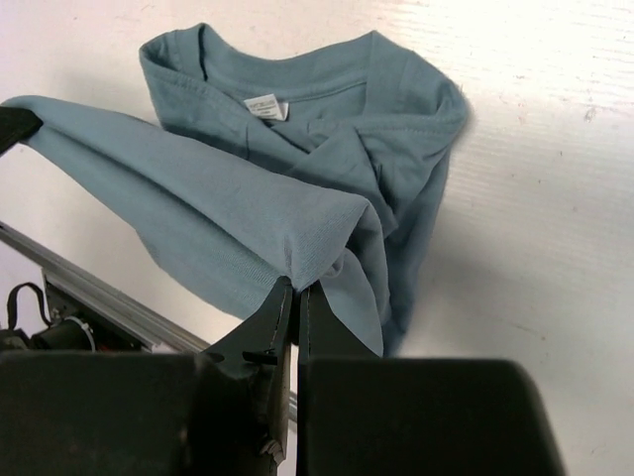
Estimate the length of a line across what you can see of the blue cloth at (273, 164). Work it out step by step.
Actual size ≈ 27.6 cm
Edge pixels: (25, 96), (436, 210)
Size in the image = √((436 - 25)² + (210 - 96)²) = 427 px
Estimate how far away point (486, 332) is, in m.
0.257
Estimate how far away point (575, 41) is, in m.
0.189
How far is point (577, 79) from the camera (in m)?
0.193
